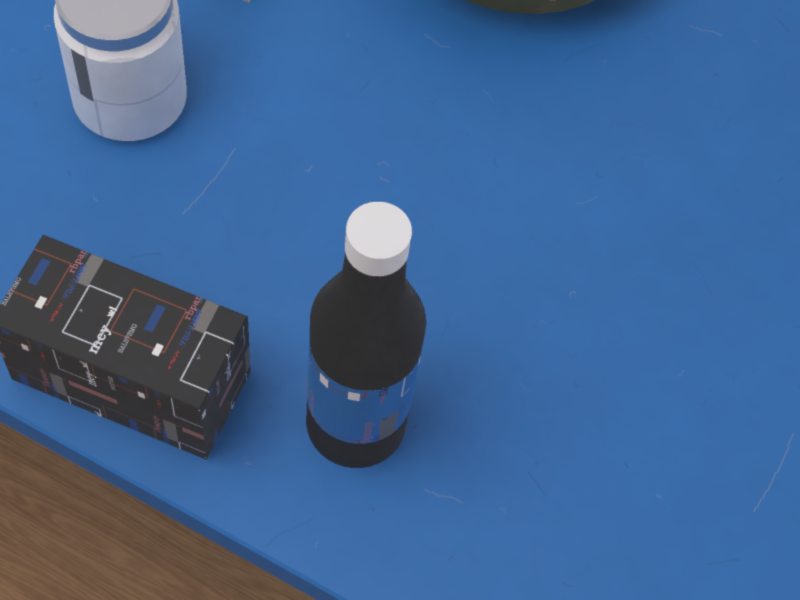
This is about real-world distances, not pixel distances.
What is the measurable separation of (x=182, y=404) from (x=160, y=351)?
33mm

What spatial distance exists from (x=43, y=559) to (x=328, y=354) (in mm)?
990

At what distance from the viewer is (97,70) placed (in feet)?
2.874

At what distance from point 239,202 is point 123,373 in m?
0.182

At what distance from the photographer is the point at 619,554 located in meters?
0.847

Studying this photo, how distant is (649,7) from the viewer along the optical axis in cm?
103.1

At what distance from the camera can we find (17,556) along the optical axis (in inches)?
63.81

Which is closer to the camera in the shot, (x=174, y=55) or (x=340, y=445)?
(x=340, y=445)

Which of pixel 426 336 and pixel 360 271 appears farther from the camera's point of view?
pixel 426 336

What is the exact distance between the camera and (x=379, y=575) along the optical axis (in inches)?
32.70

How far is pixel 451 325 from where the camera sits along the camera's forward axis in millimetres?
906

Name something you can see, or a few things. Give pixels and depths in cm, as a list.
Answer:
- box [124,346]: 79.9 cm

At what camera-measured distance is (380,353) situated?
728mm

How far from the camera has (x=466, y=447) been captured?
0.870m

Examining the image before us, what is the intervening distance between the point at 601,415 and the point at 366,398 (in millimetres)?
185

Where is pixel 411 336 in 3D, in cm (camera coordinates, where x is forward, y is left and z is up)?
(73.4, -0.6, -1.8)

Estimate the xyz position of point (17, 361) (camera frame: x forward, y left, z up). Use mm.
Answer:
(836, 219, -35)

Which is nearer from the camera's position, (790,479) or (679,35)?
(790,479)
